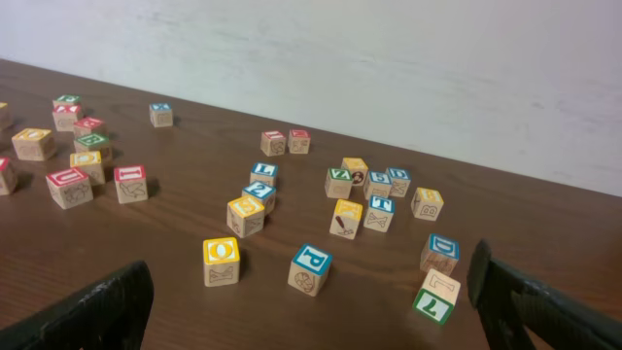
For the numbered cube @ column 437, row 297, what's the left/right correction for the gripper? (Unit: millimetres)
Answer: Should be 115 millimetres to the right.
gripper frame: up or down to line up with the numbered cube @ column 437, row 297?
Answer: For pointing at the numbered cube @ column 437, row 297, the required vertical shift in the gripper's own frame is down.
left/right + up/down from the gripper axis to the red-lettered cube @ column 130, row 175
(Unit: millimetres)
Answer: Move the gripper 199 millimetres to the left and 75 millimetres down.
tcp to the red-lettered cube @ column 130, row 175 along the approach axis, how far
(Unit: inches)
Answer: The red-lettered cube @ column 130, row 175 is 9.6 inches ahead.
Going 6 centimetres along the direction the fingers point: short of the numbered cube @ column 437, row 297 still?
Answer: Yes
